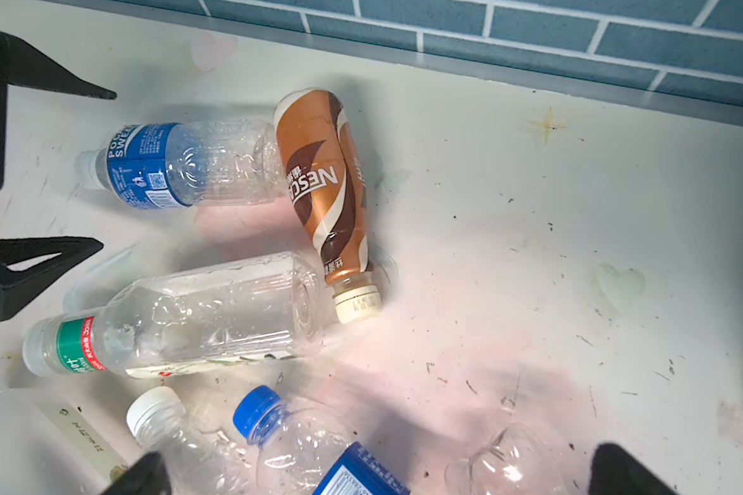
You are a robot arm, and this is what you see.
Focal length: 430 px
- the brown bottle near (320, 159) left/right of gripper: left
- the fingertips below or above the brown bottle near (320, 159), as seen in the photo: below
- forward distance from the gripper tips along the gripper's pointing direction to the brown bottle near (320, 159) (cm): 23.5
